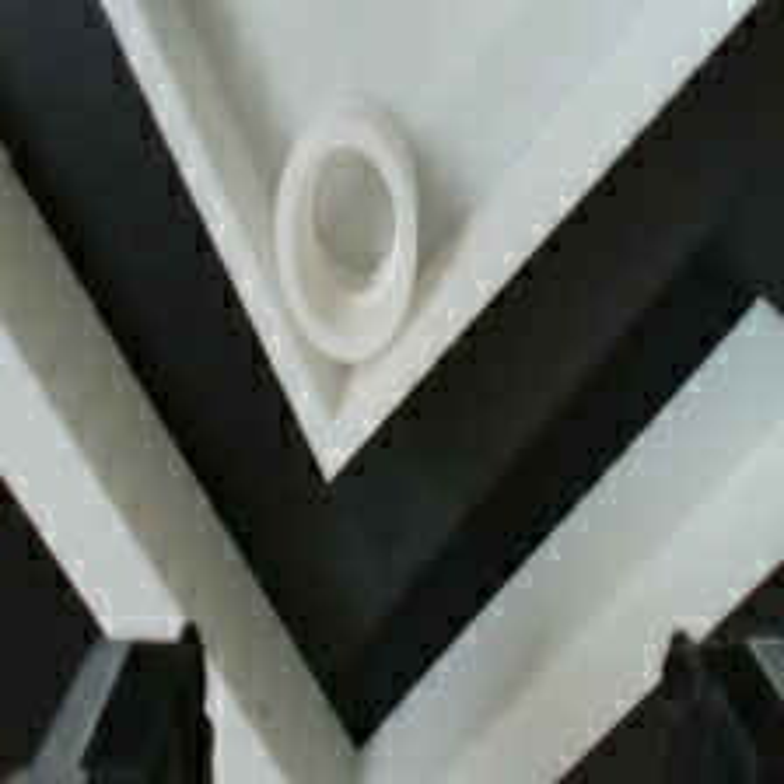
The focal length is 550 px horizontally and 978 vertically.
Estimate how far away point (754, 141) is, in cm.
14.5
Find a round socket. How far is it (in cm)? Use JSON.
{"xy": [351, 239], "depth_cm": 15.5}
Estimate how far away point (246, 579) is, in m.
0.176
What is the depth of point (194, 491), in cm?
16.8
